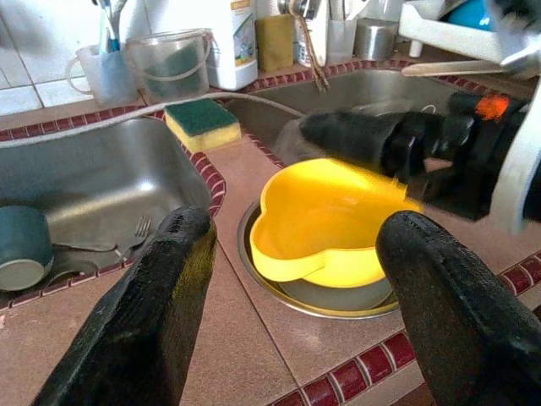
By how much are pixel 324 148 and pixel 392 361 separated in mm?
136

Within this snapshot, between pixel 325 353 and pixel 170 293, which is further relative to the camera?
pixel 325 353

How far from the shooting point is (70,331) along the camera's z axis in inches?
8.80

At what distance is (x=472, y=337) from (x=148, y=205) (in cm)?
55.7

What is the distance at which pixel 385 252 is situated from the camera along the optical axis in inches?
3.97

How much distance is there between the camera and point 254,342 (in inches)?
8.43

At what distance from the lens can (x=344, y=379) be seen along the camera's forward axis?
19.6 centimetres

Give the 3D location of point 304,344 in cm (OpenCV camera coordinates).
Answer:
(1.9, 9.1, 21.2)

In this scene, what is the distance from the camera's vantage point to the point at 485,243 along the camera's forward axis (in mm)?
276

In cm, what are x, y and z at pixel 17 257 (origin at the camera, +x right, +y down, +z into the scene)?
(-31.3, 7.1, 41.2)

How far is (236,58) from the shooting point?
0.532 m

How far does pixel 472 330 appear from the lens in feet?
0.200

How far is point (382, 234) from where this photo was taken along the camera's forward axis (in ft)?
0.341

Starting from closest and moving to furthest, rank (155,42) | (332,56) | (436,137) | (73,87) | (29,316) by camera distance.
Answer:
1. (436,137)
2. (29,316)
3. (155,42)
4. (73,87)
5. (332,56)

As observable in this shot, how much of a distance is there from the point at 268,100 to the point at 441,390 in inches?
22.58

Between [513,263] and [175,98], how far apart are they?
45.4 cm

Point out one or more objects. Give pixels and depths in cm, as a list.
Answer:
- fork (142,227): 52.8 cm
- yellow bowl (333,221): 26.9 cm
- shallow metal dish (279,291): 21.8 cm

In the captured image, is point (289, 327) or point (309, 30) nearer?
point (289, 327)
